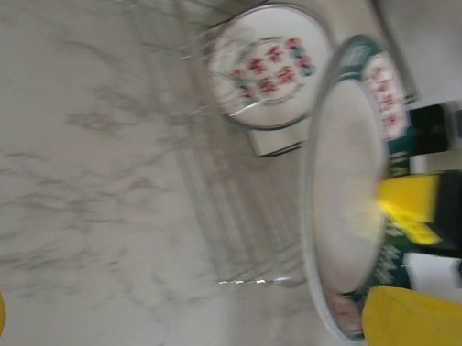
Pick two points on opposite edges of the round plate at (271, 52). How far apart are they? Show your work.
Real span ≈ 17.7 cm
Opposite edges: (244, 126), (288, 4)
Span in the image = √((288 − 244)² + (126 − 4)²) = 130 px
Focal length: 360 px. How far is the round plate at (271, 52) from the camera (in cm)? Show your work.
Depth = focal length × real span / span in the image = 360 × 17.7 / 130 = 49.0 cm
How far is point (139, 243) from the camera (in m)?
0.368
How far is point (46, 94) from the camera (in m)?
0.348
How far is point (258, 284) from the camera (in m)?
0.481
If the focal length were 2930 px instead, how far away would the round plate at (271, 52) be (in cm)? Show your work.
Depth = focal length × real span / span in the image = 2930 × 17.7 / 130 = 398.9 cm
